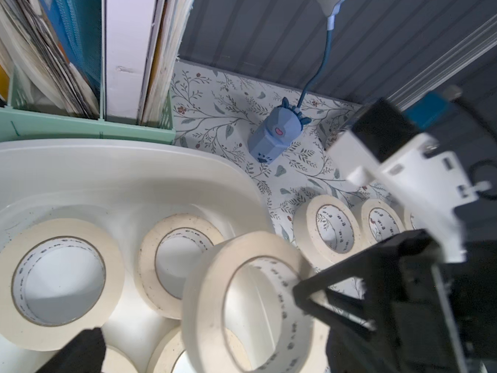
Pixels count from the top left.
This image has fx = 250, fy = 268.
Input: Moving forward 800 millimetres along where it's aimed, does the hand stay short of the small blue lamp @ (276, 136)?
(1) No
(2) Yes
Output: (1)
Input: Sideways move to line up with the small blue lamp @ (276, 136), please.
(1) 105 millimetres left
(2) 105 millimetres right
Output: (2)
